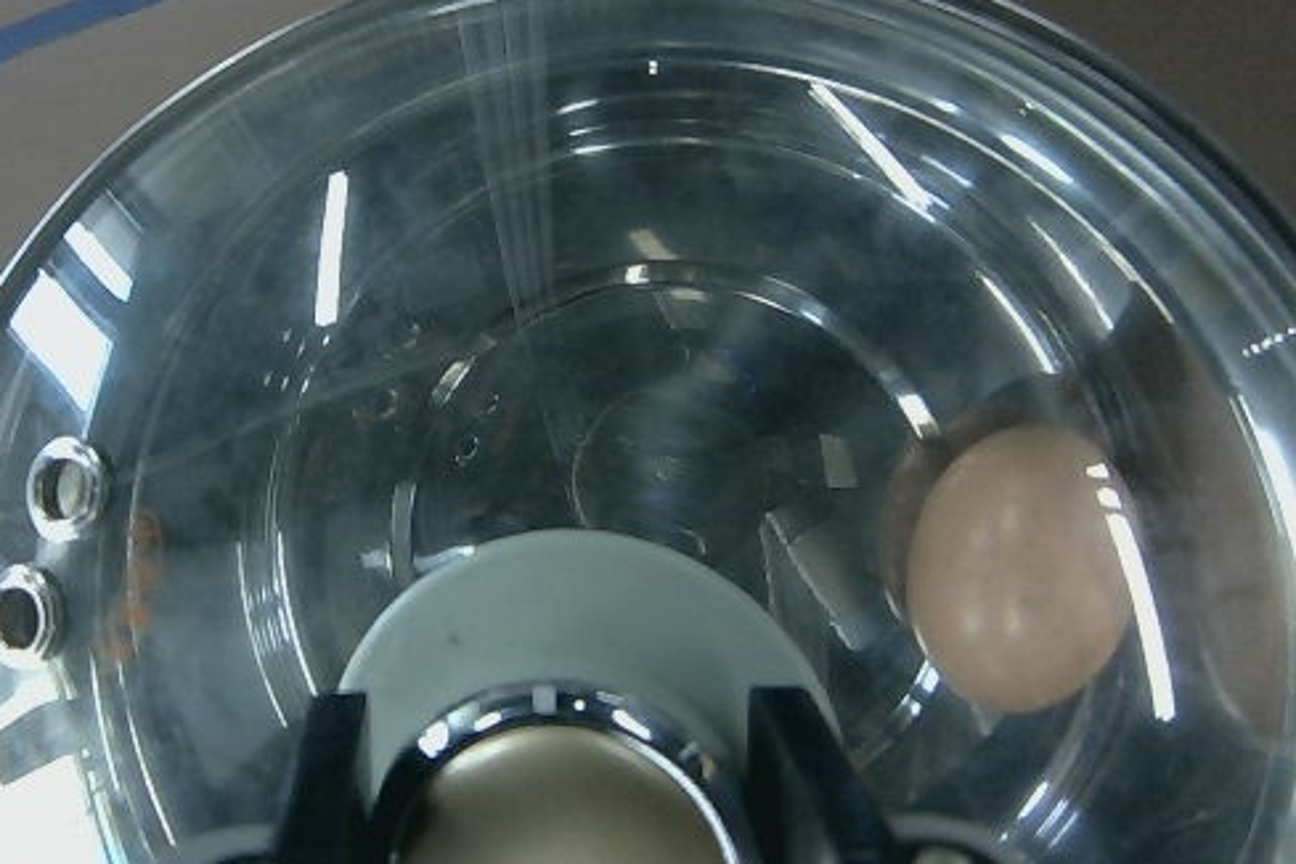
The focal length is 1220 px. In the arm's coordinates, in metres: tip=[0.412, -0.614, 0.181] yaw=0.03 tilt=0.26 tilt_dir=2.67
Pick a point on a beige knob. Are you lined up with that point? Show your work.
Beige knob: at (555, 838)
Where the gripper would land: (557, 759)
Error right in the picture ≈ 0.003 m
Error up in the picture ≈ -0.002 m
Picture right, in the arm's axes = (cos(yaw), sin(yaw)) = (cos(0.03), sin(0.03)) = (1.000, 0.030)
Picture up, in the arm's axes = (-sin(yaw), cos(yaw)) = (-0.030, 1.000)
Move = error right × picture right + error up × picture up = 0.003 × (1.000, 0.030) + (-0.002) × (-0.030, 1.000) = (0.003, -0.002) m
Target = tip + move = (0.412, -0.614) + (0.003, -0.002) = (0.415, -0.616) m
Distance to move = √(0.003² + (-0.002)²) = 0.004 m
Lined up (within 0.02 m)? 0.004 < 0.02, so yes
